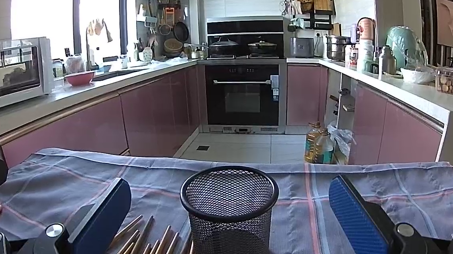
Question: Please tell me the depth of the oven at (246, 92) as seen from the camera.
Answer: That's 96.8 in.

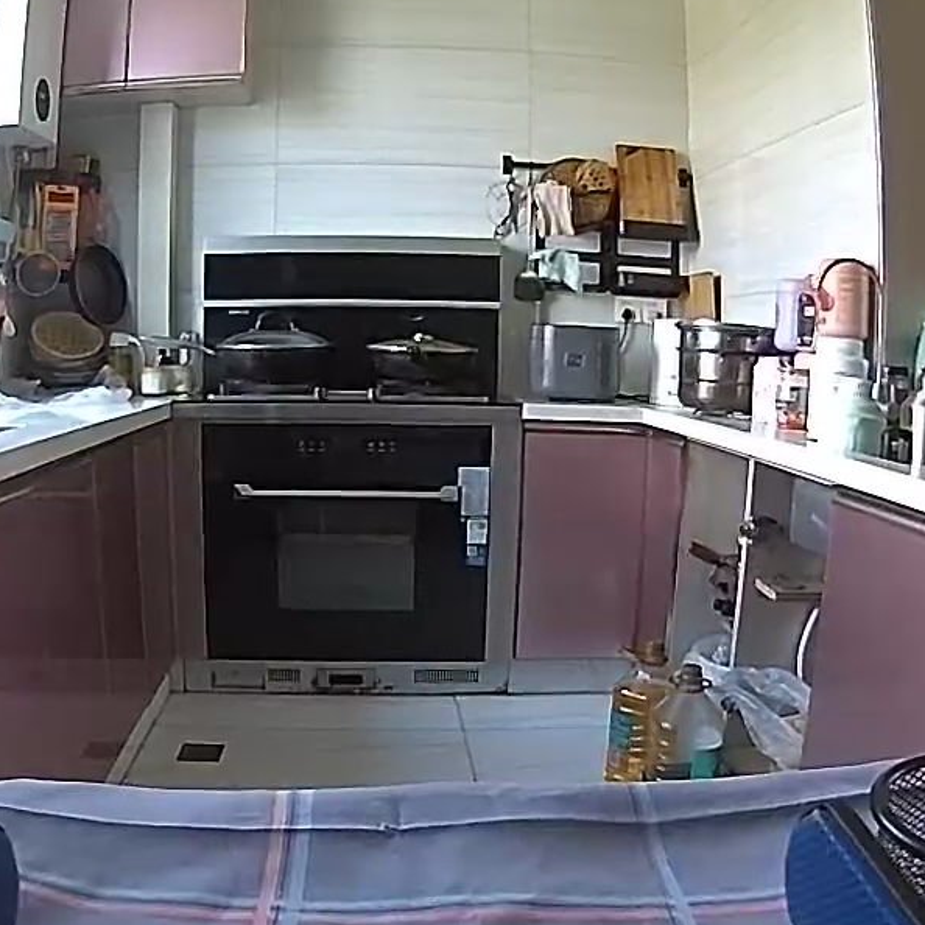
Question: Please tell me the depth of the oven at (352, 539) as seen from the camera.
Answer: That's 97.9 in.

